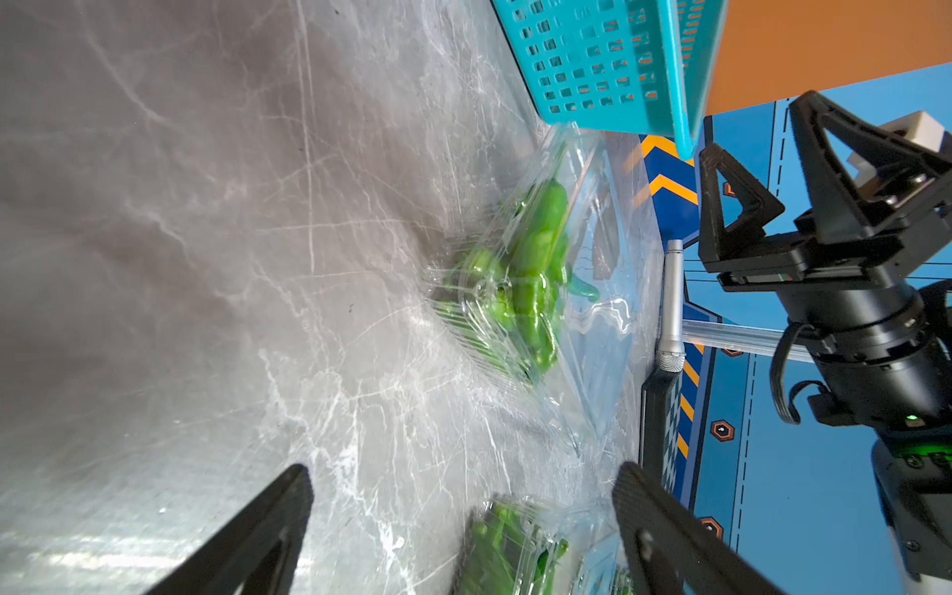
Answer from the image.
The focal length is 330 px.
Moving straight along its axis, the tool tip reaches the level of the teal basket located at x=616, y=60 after eighteen centimetres.
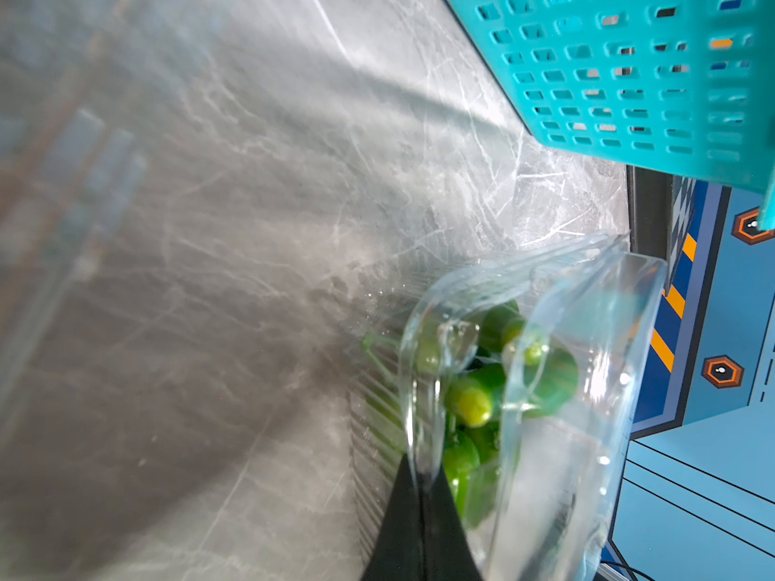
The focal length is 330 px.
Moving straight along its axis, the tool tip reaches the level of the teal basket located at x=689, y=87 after six centimetres.
